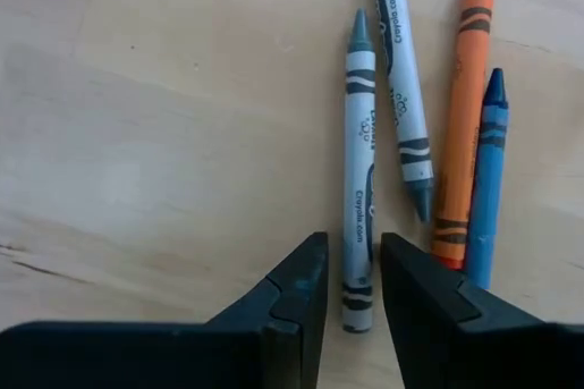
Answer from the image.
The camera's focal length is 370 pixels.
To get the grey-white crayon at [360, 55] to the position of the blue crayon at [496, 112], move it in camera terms 1.5 in right, 0.6 in down and 0.1 in forward.
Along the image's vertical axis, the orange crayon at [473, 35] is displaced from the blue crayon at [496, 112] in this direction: up.
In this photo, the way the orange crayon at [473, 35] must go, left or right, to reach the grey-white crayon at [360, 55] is left.
